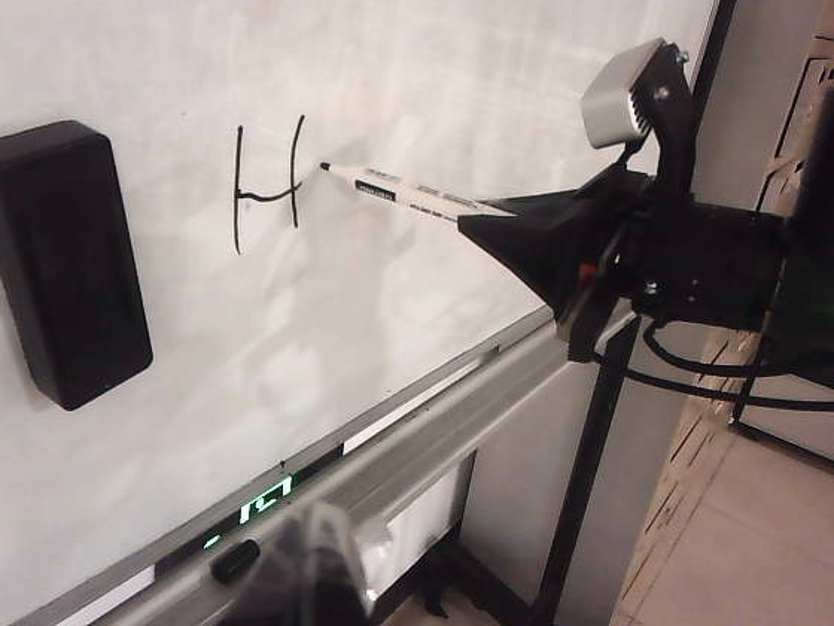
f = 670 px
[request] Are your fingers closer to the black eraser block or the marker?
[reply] Of the two candidates, the black eraser block and the marker, the one nearest the TCP is the black eraser block.
